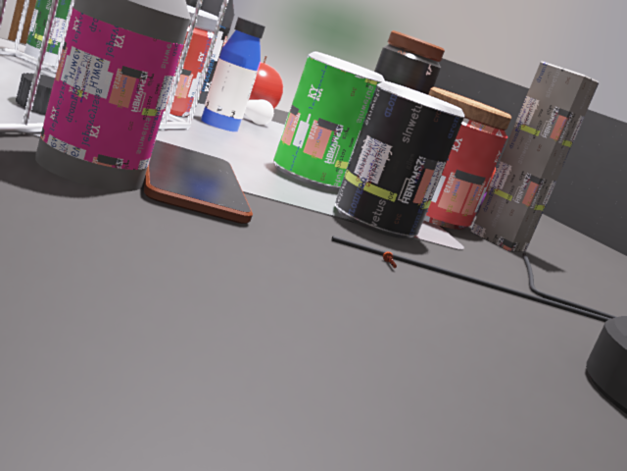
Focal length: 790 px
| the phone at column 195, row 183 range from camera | 54.4 cm |
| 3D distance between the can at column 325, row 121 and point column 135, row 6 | 26.5 cm |
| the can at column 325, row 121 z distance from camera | 69.6 cm |
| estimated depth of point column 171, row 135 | 71.0 cm |
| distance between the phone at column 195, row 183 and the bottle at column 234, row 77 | 29.9 cm |
